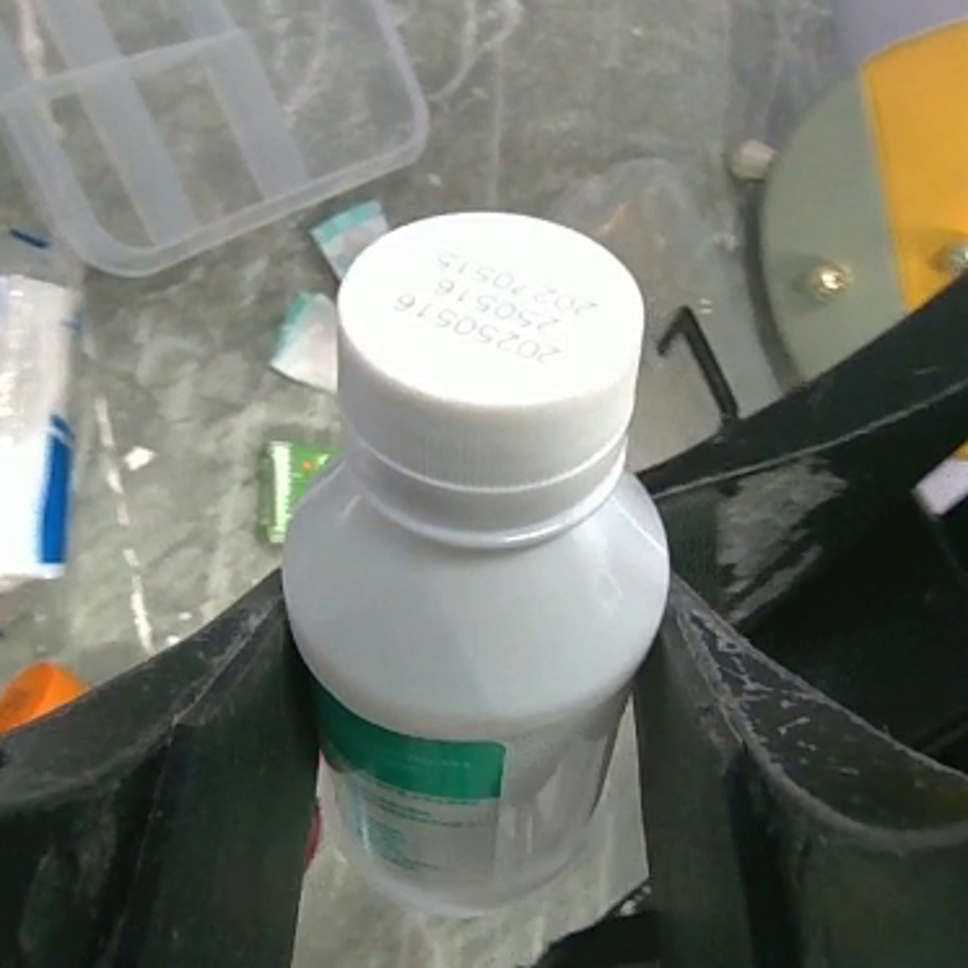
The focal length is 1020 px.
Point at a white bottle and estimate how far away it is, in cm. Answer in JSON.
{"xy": [476, 564], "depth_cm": 10.1}
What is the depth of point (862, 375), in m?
0.178
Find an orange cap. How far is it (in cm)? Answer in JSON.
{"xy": [22, 694], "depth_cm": 27.0}
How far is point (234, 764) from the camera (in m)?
0.093
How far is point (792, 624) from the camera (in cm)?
20.8
